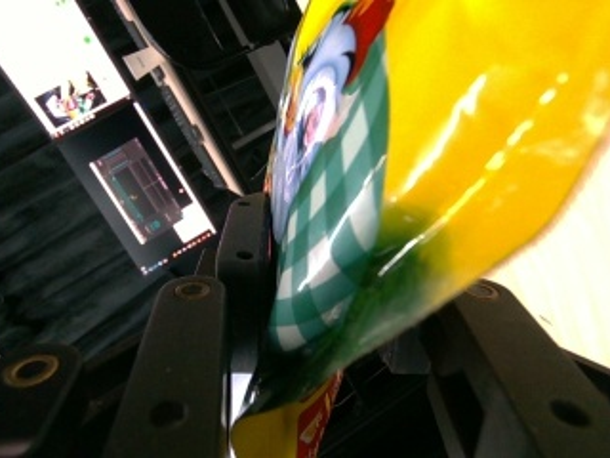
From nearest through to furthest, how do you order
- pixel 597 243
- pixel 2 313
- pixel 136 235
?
pixel 597 243 → pixel 136 235 → pixel 2 313

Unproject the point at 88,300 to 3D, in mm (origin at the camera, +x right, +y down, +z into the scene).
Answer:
(-1068, 352, 1990)

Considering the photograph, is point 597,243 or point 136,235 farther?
point 136,235

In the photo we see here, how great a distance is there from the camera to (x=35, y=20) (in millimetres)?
1376

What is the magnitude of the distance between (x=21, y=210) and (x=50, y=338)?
0.638 meters

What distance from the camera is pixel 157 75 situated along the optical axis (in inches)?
55.62

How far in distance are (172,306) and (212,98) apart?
191.8cm

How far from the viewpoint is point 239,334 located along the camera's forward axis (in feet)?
0.287

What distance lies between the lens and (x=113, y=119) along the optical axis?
153.0 centimetres

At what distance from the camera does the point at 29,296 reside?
191.3 centimetres

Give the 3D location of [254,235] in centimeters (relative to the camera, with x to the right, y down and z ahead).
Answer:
(-1.2, 0.2, 9.4)

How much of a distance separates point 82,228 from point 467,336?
84.64 inches

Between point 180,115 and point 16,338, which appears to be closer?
point 180,115

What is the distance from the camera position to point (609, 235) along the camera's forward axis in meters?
0.309

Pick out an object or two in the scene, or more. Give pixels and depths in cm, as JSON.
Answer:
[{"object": "bag", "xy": [456, 123], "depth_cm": 4.9}]

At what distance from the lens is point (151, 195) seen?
5.298ft

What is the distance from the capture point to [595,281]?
1.133 ft

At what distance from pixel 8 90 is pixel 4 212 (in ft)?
1.785
